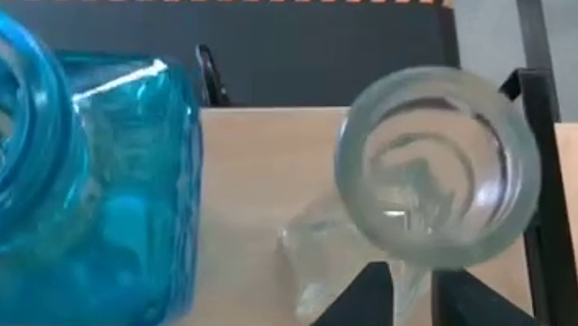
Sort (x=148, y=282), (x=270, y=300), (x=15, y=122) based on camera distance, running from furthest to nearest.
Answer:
1. (x=270, y=300)
2. (x=148, y=282)
3. (x=15, y=122)

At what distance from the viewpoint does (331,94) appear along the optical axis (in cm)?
129.4

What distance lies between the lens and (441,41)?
1.343 m

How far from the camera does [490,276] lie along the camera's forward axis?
0.677ft

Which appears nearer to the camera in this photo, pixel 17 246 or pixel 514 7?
pixel 17 246

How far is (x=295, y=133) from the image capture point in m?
0.226

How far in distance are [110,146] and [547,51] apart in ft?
4.882

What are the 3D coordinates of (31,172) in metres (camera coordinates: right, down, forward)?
(-0.043, 0.002, 0.096)

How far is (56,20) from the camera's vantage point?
4.476ft

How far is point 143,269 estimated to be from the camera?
120mm

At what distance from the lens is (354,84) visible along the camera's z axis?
130.3 cm

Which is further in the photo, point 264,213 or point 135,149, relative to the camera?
point 264,213

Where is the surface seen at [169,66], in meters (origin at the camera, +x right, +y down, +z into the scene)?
(-0.028, -0.023, 0.133)

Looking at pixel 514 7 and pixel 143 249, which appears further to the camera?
pixel 514 7

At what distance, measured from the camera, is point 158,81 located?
0.130 metres

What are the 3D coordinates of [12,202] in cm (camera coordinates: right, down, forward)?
(-4.6, 0.7, 9.6)

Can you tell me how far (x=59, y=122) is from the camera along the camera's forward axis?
97 mm

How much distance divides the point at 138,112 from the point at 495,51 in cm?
140.2

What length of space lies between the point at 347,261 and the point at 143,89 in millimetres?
107

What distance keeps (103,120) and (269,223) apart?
0.103 m

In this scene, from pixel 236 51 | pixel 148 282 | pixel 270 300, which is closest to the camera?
pixel 148 282

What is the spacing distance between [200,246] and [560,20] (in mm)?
1493
